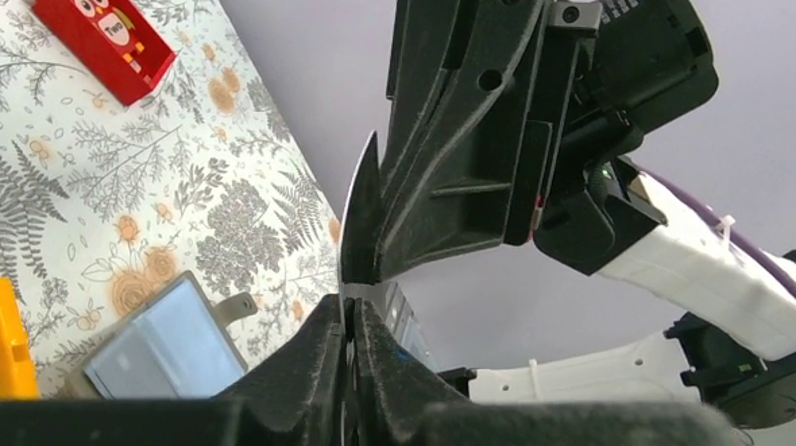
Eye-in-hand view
i need the depth for the red block at column 81, row 4 40.9 centimetres
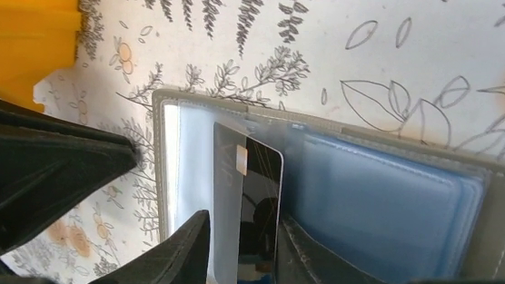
i need the depth for the wallet at column 408, row 210 12.1 centimetres
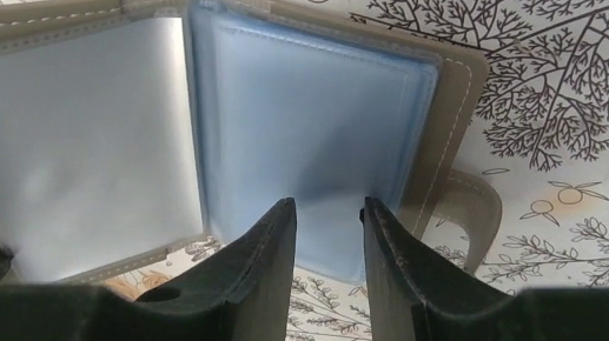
i need the depth for the small grey folding wallet at column 137, row 124 13.4 centimetres
